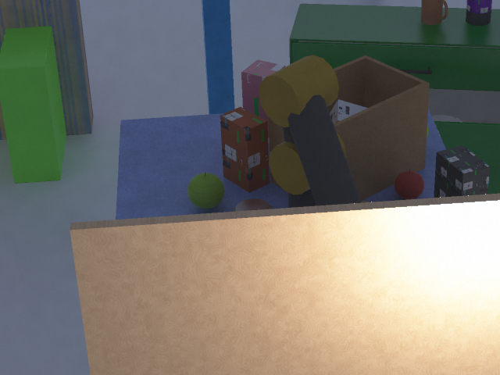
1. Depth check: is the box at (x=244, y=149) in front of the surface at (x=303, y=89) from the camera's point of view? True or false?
false
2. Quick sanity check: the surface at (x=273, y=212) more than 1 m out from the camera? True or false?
true
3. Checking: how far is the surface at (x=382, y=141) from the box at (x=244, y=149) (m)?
0.30 m
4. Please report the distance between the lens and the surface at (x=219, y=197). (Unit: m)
2.54 m
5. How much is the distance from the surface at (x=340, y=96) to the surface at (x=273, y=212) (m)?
0.95 m
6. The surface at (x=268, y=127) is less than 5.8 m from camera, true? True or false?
true
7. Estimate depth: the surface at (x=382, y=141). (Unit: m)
2.53 m
